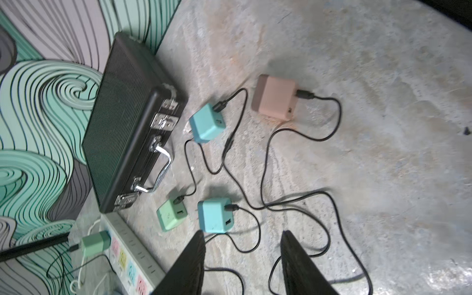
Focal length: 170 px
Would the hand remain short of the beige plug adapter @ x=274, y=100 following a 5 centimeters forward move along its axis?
yes

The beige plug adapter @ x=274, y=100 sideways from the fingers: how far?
3.6 centimeters to the right

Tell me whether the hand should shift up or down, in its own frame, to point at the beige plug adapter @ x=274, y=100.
up

